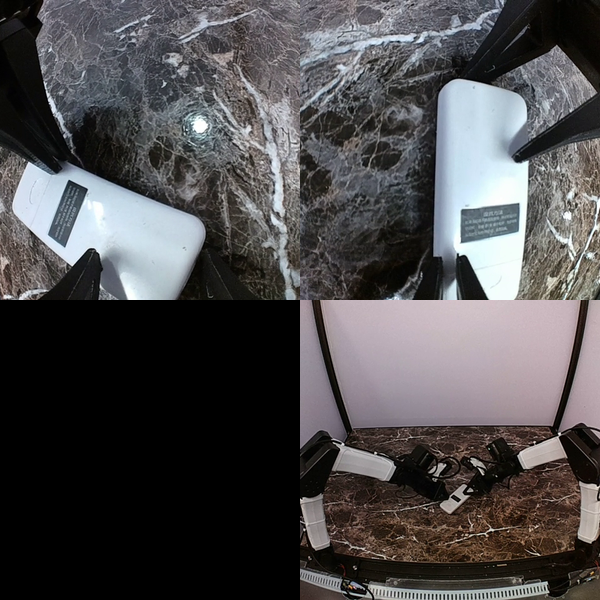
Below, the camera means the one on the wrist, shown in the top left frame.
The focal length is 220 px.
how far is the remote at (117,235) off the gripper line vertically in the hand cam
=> Approximately 8mm up.
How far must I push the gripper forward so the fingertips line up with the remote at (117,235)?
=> Around 9mm to go.
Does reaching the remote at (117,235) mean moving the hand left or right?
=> The answer is left.
